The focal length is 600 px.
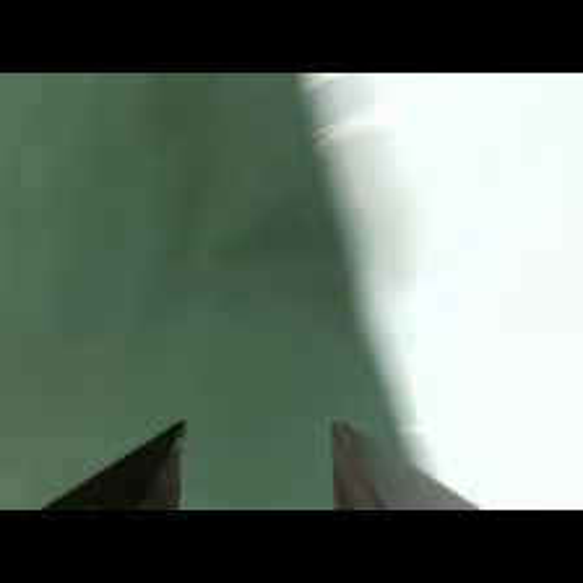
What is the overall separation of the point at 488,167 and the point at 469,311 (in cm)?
5.1

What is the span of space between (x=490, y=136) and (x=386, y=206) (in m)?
0.043

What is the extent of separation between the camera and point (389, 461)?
15.8 cm

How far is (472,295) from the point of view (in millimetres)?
217

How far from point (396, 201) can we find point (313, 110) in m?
0.048

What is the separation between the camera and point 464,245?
21.4cm

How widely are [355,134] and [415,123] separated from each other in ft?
0.075

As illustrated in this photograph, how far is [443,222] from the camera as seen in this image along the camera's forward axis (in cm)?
21.5

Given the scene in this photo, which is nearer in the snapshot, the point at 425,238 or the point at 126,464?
the point at 126,464

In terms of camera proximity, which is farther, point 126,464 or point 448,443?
point 448,443

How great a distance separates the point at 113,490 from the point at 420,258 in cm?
14.2

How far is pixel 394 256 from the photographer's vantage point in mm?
229

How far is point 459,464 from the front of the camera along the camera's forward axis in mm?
240

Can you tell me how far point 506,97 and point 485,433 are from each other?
121 millimetres

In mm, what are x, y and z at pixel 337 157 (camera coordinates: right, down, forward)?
(32, -64, 230)

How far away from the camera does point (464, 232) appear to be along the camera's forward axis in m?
0.212

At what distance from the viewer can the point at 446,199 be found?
0.695 ft

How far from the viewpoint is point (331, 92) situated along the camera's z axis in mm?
224

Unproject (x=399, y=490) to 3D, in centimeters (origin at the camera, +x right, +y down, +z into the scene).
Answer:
(3.4, 3.9, 14.0)

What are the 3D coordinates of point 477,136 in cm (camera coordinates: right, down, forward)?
(7.5, -6.3, 20.1)
